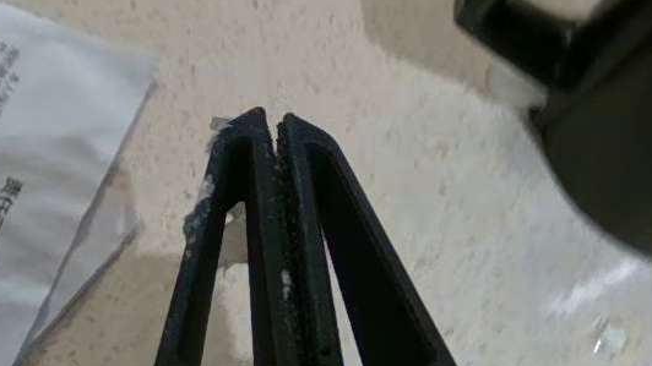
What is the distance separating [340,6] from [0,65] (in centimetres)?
17.5

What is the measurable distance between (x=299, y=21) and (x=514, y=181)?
13.0 cm

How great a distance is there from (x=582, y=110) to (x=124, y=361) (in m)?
0.22

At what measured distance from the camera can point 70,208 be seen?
356 mm

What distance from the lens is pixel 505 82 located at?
39.9 centimetres

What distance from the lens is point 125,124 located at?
37.3 centimetres

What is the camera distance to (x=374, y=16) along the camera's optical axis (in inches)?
15.96

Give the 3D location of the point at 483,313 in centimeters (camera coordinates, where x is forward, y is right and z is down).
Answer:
(36.2, 6.6, 5.7)

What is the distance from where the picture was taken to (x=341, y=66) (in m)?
0.40

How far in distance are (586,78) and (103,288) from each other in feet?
0.74

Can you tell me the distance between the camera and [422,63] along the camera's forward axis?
399mm

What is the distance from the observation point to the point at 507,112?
0.40m

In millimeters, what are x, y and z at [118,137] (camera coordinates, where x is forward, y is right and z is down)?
(370, -101, -23)

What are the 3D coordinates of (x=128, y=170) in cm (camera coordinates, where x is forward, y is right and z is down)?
(36.9, -9.6, -0.6)

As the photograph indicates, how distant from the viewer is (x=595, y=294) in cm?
37.0

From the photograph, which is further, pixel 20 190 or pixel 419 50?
pixel 419 50

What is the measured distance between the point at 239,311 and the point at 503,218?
0.420 feet

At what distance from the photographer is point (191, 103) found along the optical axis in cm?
38.2

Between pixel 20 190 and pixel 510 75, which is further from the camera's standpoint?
pixel 510 75

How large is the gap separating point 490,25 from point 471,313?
0.12 metres
